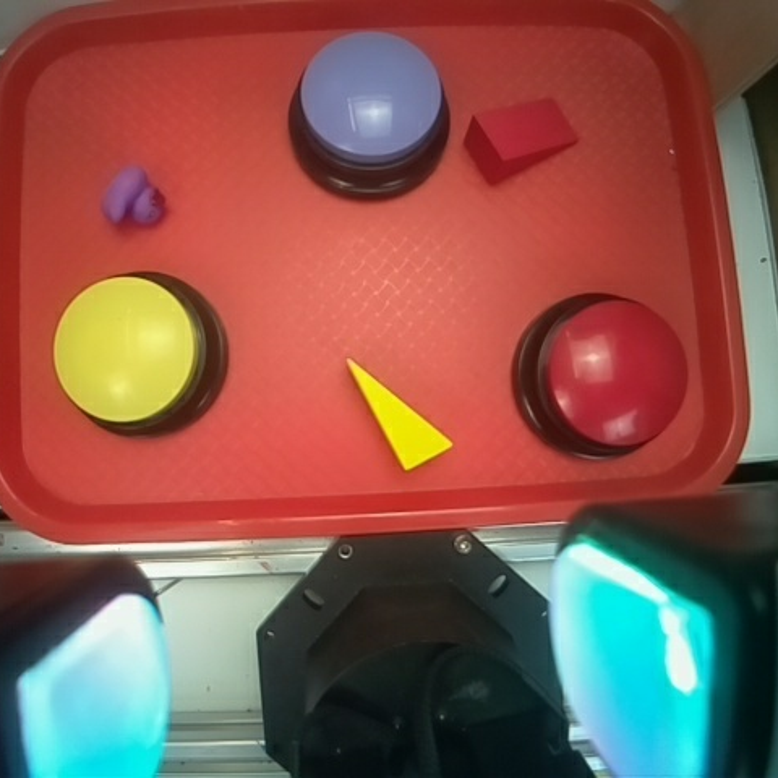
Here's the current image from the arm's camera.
How wide do my fingers need to spread to hold the red button at x=616, y=365 (mm)? Digits only.

71

Before the grasp: does the lavender button at x=371, y=89 fit within a 100 millimetres grip aperture? (yes/no)

yes

